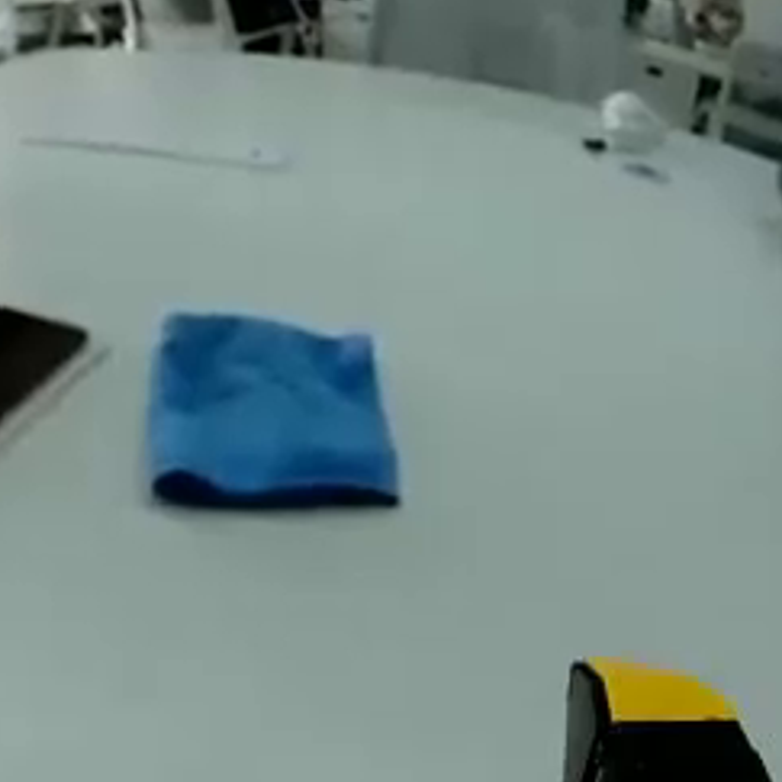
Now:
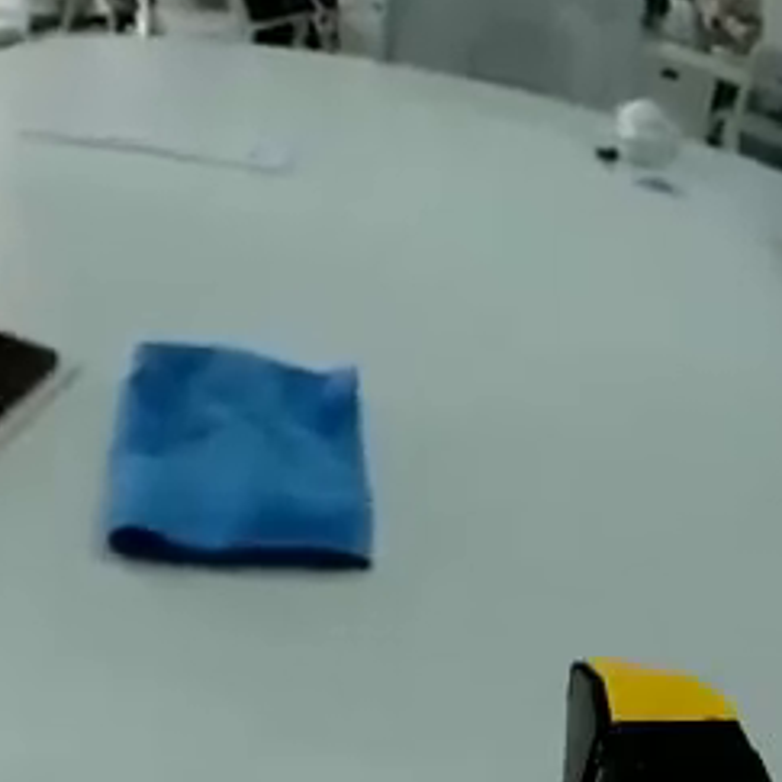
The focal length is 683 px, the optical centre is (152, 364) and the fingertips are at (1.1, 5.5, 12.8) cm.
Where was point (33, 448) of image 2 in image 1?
[69, 417]
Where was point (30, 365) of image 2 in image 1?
[55, 348]
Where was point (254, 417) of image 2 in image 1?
[279, 378]
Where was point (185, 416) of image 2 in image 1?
[215, 380]
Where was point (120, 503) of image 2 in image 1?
[163, 454]
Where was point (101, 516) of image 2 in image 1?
[144, 467]
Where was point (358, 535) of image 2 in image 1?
[385, 475]
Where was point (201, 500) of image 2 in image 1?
[237, 450]
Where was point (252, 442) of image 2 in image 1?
[280, 399]
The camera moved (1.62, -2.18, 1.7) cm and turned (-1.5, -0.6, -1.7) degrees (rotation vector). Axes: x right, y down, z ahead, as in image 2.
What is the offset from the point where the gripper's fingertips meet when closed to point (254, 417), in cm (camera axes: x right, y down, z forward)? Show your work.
In image 1: (279, 378)
Lens distortion: small
With the camera's turn undone = (279, 378) rotated by (1.5, 0.6, 1.7) degrees = (286, 364)
Parallax in y = 364 − 417 = -53 px
Pixels from centre = 364 − 364 = 0 px
Depth = (focal length × move down − pixels from centre × move ahead) ÷ parallax = (683 × (-2.18) − 0 × 1.7) ÷ (-53) = (-1488.94 − 0) ÷ (-53) = -1488.94 ÷ (-53) = 28.1 cm
Right of the camera = (x − centre x) × depth ÷ focal length = (254 − 152) × 28.1 ÷ 683 = 4.2 cm
Down from the camera = (y − centre y) × depth ÷ focal length = (417 − 364) × 28.1 ÷ 683 = 2.2 cm
From the fingertips = (right, down, depth) − fingertips = (4.2, 2.2, 28.1) − (1.1, 5.5, 12.8) = (3.1, -3.3, 15.3) cm
Between the fingers? no
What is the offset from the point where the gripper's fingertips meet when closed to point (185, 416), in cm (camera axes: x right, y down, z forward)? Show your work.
In image 1: (215, 380)
Lens distortion: small
With the camera's turn undone = (215, 380) rotated by (1.5, 0.6, 1.7) degrees = (222, 364)
Parallax in y = 364 − 416 = -52 px
Pixels from centre = 364 − 364 = 0 px
Depth = (focal length × move down − pixels from centre × move ahead) ÷ parallax = (683 × (-2.18) − 0 × 1.7) ÷ (-52) = (-1488.94 − 0) ÷ (-52) = -1488.94 ÷ (-52) = 28.6 cm
Right of the camera = (x − centre x) × depth ÷ focal length = (185 − 152) × 28.6 ÷ 683 = 1.4 cm
Down from the camera = (y − centre y) × depth ÷ focal length = (416 − 364) × 28.6 ÷ 683 = 2.2 cm
From the fingertips = (right, down, depth) − fingertips = (1.4, 2.2, 28.6) − (1.1, 5.5, 12.8) = (0.3, -3.3, 15.8) cm
Between the fingers? no
